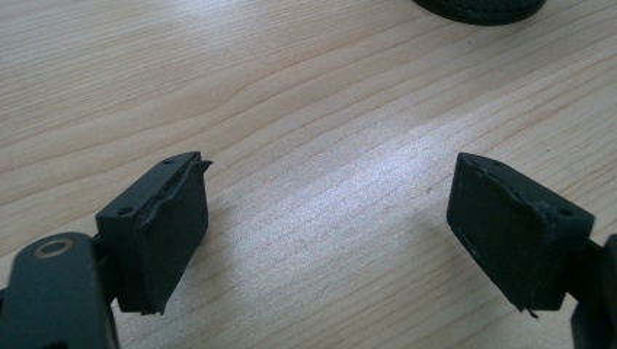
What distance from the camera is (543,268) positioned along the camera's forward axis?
6.7 centimetres

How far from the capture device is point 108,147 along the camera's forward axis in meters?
0.12

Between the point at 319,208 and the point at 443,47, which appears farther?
the point at 443,47

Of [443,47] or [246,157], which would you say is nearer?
[246,157]

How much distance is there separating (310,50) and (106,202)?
0.342 feet

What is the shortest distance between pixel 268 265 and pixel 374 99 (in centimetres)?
8.0

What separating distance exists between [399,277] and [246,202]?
5.7cm

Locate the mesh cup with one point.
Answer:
(480, 6)

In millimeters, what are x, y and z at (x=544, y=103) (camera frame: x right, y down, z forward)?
(102, -31, 135)

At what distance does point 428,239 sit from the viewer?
107mm

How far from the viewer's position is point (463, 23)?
15.7cm

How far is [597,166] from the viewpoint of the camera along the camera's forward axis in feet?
0.40

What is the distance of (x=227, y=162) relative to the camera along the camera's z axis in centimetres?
11.8

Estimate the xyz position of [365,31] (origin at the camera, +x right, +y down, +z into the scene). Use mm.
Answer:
(28, -70, 152)

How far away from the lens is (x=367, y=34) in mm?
151

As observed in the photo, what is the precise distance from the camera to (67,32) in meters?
0.15

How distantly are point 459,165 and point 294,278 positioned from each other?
0.06 meters
